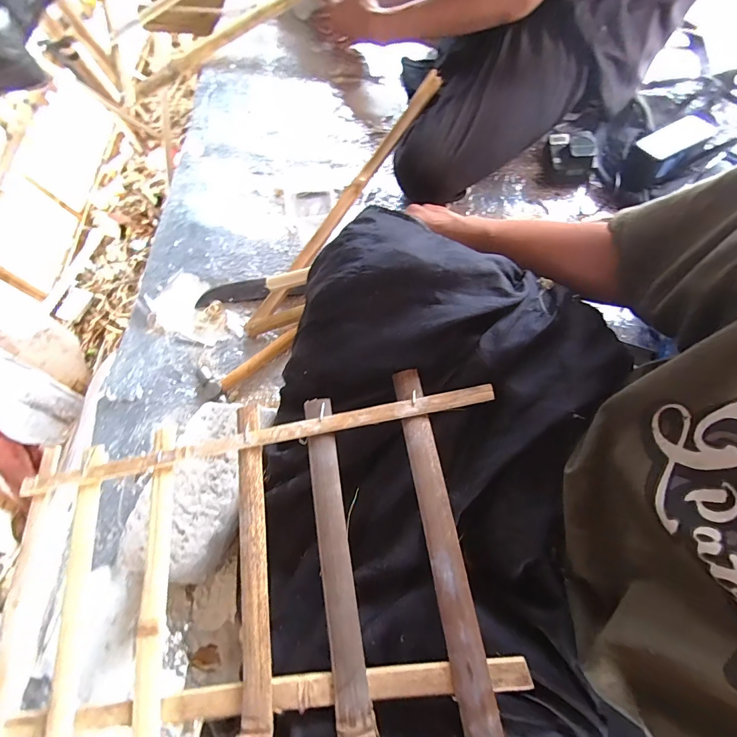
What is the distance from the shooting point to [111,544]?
1.796ft

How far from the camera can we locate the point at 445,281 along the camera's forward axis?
1.338 ft

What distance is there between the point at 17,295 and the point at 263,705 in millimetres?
1269

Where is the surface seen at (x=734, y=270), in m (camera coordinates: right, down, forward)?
(0.244, -0.065, 0.258)

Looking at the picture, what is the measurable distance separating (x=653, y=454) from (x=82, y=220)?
157.7cm

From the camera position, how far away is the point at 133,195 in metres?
1.252

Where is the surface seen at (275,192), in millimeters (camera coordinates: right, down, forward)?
(-169, -320, 702)

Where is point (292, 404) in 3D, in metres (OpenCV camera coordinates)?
(-0.091, 0.044, 0.463)

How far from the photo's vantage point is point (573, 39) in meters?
0.580

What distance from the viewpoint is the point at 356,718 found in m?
0.300

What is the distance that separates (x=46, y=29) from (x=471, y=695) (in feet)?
5.241

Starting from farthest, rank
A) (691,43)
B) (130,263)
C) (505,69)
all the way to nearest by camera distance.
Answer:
(130,263) > (691,43) > (505,69)

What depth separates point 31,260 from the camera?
1.169m

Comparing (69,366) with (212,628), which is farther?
(69,366)

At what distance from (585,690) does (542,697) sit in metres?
0.034

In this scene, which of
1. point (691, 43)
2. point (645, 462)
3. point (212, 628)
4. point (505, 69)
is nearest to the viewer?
point (645, 462)

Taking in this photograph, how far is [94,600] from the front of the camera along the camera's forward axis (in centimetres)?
51.3

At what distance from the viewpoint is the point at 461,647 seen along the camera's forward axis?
0.309 metres

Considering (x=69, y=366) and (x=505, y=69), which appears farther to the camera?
(x=69, y=366)

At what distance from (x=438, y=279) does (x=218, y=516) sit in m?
0.380

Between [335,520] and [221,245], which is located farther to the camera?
[221,245]

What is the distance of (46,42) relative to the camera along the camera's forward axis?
39.37 inches

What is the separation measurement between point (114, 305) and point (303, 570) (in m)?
1.143
